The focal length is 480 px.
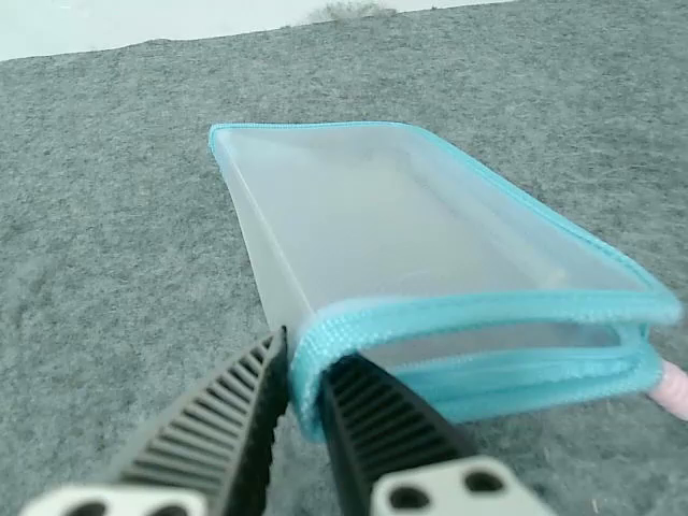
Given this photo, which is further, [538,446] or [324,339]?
[538,446]

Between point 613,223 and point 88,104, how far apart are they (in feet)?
1.157

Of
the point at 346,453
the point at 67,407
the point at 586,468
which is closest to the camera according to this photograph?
the point at 346,453

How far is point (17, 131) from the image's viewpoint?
0.337 meters

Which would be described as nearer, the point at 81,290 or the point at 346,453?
the point at 346,453

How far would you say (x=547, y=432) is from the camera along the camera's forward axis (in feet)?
0.628

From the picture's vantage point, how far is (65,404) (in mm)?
211

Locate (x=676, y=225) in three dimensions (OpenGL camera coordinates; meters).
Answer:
(0.172, 0.017, -0.249)

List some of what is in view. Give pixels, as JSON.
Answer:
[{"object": "pouch", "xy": [410, 225]}]

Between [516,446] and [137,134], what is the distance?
293mm

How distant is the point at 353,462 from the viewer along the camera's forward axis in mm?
83

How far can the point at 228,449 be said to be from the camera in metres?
0.086

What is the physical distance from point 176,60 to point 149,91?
0.046 meters

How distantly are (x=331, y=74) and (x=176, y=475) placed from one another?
0.339 meters

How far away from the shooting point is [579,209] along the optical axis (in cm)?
26.1

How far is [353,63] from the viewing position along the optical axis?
377 mm

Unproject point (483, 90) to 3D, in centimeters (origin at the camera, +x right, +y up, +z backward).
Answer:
(10.0, 11.9, -34.4)

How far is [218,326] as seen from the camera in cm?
23.1
